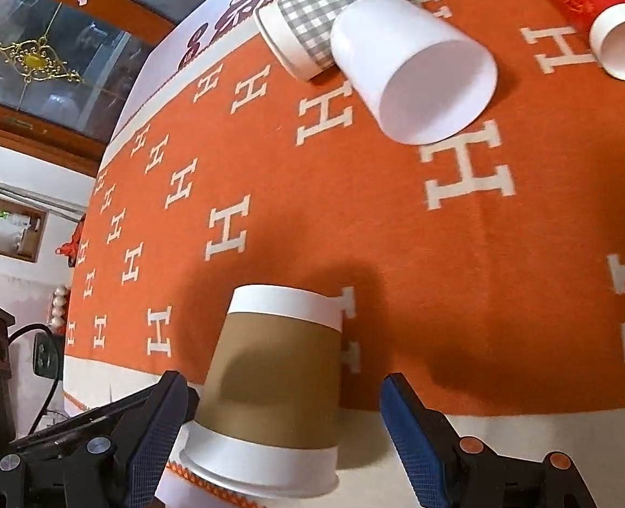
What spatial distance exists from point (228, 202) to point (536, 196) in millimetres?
224

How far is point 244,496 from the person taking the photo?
0.176 metres

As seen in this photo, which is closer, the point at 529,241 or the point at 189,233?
the point at 529,241

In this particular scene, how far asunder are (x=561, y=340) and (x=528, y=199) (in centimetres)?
6.6

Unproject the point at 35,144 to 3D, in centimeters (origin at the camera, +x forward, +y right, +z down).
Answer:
(97.3, -111.8, -50.9)

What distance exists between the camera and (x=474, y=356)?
13.2 centimetres

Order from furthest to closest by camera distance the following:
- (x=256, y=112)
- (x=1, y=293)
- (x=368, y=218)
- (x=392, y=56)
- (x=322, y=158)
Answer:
(x=1, y=293)
(x=256, y=112)
(x=322, y=158)
(x=368, y=218)
(x=392, y=56)

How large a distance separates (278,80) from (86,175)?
1.499m

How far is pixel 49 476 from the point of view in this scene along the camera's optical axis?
52 mm

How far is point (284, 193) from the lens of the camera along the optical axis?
0.761 ft

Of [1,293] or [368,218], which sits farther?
[1,293]

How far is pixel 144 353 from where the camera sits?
0.293 metres

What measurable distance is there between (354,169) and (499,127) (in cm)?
9.2

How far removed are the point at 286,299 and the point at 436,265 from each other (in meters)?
0.074

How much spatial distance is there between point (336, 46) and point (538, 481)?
0.727 ft

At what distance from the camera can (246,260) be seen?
0.236m

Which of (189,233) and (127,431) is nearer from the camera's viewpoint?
(127,431)

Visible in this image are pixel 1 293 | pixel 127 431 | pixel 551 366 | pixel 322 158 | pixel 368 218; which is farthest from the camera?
pixel 1 293

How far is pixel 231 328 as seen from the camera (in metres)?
0.143

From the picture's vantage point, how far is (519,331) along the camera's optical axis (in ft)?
0.403

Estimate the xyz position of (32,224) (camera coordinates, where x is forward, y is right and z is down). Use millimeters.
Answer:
(1311, -1471, -218)

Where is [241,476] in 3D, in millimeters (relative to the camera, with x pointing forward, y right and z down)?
(105, -26, 85)

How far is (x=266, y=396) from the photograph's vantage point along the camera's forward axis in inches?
4.81
